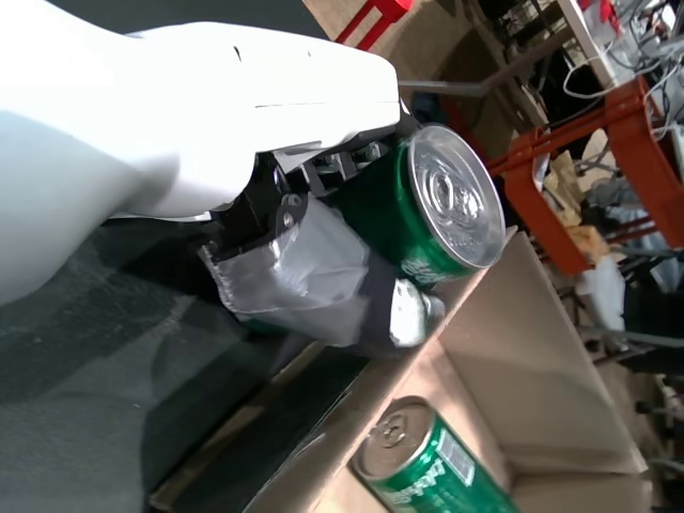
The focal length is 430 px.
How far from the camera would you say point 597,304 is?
1387 mm

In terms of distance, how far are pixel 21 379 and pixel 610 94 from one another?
1.363 metres

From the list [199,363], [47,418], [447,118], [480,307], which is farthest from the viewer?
[447,118]

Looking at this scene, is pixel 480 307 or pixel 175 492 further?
pixel 480 307

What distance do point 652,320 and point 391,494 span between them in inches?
69.26

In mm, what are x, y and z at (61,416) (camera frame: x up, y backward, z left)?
(-60, -159, 110)

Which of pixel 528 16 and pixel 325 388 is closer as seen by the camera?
pixel 325 388

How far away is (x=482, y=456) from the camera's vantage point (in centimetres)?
31.0

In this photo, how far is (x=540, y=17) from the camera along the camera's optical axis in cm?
303.0

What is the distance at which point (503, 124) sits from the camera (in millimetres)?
2590

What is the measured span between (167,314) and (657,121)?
55.30 inches

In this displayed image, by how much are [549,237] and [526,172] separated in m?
0.211

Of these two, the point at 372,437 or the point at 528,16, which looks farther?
the point at 528,16

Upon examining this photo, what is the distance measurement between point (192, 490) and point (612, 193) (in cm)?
166.3

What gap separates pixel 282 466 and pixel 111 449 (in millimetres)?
81

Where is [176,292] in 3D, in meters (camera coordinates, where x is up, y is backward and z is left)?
(-0.017, -0.203, 0.084)

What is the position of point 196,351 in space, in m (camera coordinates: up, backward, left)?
(-0.045, -0.200, 0.074)

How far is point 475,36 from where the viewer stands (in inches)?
107.16

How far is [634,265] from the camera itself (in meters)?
1.696

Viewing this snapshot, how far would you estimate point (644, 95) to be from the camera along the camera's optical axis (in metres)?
1.023

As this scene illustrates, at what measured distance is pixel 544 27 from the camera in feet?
10.023

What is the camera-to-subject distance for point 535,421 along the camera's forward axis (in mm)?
299

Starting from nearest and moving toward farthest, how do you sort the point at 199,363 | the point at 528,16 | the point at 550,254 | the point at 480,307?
the point at 199,363, the point at 480,307, the point at 550,254, the point at 528,16
